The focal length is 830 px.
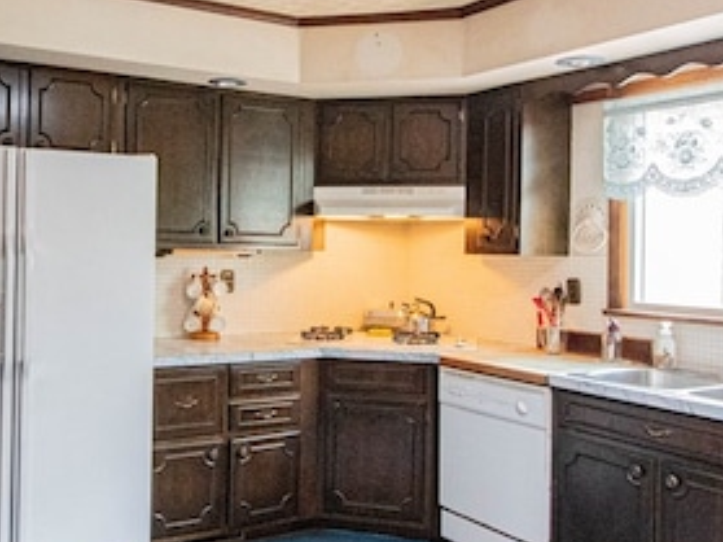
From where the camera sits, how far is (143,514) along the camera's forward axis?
3.38m

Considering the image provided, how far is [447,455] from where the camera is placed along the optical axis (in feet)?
12.8

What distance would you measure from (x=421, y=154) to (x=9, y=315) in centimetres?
216

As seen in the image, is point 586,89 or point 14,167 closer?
point 14,167

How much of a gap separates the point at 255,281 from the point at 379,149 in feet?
3.21

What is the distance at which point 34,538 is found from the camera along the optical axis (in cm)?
311

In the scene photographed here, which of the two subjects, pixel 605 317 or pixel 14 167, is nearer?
pixel 14 167

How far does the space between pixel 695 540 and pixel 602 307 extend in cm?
132

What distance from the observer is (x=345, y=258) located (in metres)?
4.80

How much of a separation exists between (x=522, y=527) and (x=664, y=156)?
5.47ft

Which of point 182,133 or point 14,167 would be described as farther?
point 182,133

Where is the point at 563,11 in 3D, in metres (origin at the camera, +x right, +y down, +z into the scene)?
(0.79, -1.04, 3.46)

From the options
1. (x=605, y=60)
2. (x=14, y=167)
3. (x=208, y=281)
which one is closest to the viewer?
(x=14, y=167)

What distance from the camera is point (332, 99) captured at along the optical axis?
14.2ft

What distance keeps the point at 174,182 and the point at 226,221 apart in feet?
1.07

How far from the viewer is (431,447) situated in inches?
156

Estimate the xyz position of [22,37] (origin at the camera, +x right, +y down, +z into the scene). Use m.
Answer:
(-1.39, -0.95, 3.24)

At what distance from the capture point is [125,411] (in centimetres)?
332

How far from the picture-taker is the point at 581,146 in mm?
4143

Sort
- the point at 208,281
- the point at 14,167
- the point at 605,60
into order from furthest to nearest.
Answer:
the point at 208,281, the point at 605,60, the point at 14,167

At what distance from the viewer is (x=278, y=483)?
393cm

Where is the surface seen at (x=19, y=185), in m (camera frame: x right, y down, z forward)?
(-1.33, -0.33, 3.08)

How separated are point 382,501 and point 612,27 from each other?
7.61ft
